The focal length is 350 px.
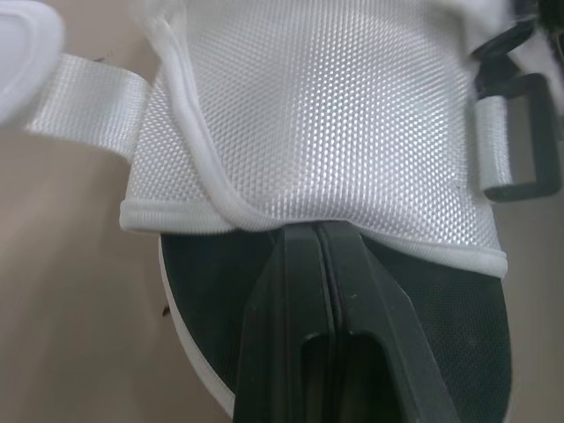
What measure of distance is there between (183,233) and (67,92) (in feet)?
0.174

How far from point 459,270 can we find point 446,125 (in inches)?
1.73

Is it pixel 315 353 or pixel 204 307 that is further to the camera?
pixel 204 307

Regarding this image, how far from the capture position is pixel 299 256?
0.227 ft

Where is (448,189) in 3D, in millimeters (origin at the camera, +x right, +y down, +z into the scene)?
(48, -6, 101)

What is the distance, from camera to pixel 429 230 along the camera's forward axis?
0.095 metres

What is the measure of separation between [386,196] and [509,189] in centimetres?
3.4

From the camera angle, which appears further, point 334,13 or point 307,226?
point 334,13

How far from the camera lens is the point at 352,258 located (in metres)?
0.067

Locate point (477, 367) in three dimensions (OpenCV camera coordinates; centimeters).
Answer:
(5.4, 4.3, 9.4)

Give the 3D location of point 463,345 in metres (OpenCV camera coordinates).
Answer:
(0.051, 0.038, 0.096)

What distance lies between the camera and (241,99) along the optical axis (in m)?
0.101

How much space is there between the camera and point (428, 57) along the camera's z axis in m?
0.108

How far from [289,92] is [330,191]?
32 millimetres

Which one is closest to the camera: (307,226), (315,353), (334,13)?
(315,353)

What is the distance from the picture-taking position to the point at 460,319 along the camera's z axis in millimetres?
98

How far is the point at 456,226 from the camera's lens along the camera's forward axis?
0.098m

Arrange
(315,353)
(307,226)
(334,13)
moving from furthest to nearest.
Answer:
(334,13) → (307,226) → (315,353)

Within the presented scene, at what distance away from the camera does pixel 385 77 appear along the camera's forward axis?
10.2 centimetres

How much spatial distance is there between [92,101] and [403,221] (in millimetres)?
96

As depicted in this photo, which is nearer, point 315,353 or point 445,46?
point 315,353

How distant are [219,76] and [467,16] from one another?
0.265 ft

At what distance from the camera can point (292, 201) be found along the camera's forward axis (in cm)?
8.4
